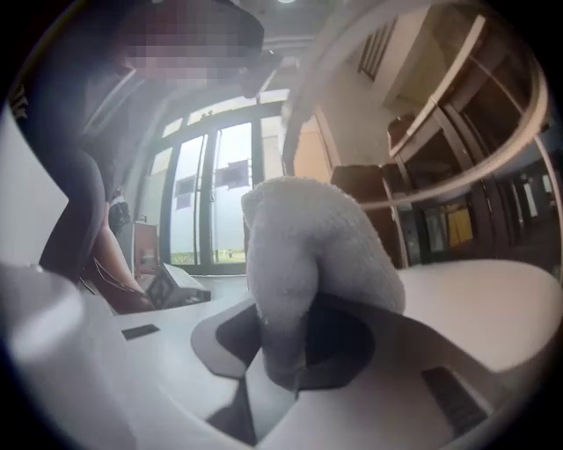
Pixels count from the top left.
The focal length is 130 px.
What's the camera's distance to pixel (x=296, y=270)? Round it. 7 centimetres.
80 centimetres — is pixel (x=218, y=188) closer than that to the camera? No.
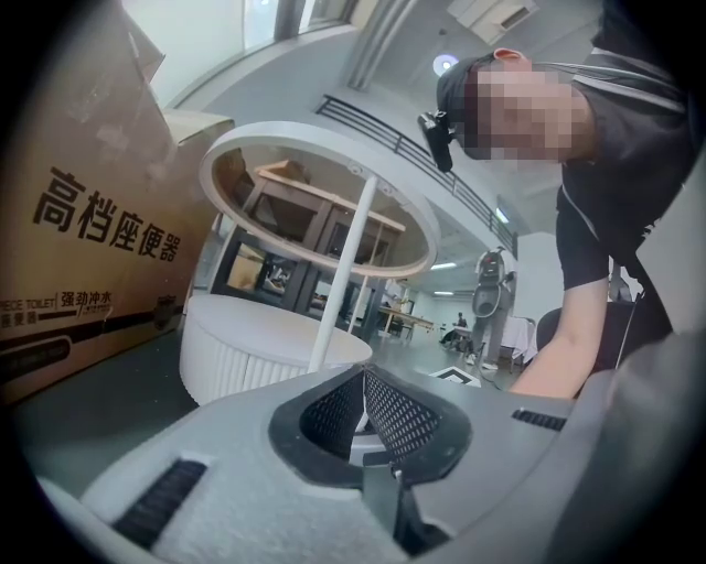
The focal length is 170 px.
What's the camera's distance to pixel (x=505, y=245)? Round it. 382 centimetres.
80 centimetres — is pixel (x=507, y=324) closer than that to the camera? No.
